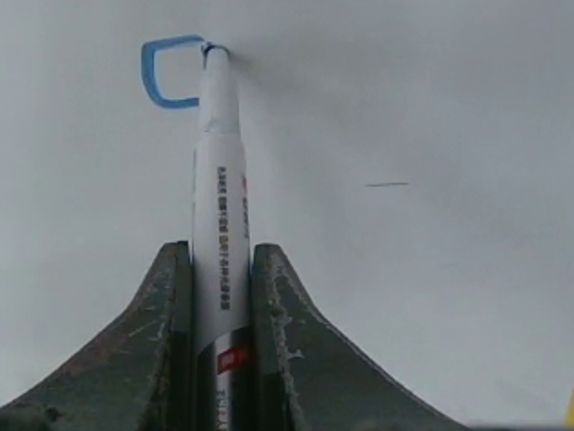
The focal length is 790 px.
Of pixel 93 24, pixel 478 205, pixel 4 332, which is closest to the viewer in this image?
pixel 93 24

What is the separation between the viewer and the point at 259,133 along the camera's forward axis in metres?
0.194

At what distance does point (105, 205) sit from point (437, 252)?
0.096m

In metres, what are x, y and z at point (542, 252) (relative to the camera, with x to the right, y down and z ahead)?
(0.073, 0.010, 0.229)

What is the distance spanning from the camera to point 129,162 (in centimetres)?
20.3

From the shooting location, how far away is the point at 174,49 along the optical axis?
0.175 meters

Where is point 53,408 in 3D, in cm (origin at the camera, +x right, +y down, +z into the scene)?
(-2.1, 1.7, 7.0)

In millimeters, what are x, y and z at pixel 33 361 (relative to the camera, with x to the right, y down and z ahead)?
(-92, 52, 284)

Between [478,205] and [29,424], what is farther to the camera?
[478,205]

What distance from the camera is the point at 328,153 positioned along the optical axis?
7.85 inches

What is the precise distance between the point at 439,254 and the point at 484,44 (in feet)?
0.249

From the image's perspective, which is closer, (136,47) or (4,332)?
(136,47)

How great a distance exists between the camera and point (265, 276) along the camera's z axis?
116mm

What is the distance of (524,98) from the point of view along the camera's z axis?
18.4 centimetres

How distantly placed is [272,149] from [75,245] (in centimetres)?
7.2

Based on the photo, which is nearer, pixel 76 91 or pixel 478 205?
pixel 76 91

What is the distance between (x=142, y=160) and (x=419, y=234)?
0.263ft

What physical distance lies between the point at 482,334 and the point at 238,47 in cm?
13.9

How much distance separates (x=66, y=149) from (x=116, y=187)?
0.018 m

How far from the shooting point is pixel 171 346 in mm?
91

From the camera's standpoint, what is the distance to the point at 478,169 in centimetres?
20.3

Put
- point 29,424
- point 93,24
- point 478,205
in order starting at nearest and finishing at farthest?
point 29,424 < point 93,24 < point 478,205

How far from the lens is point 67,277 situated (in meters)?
0.244
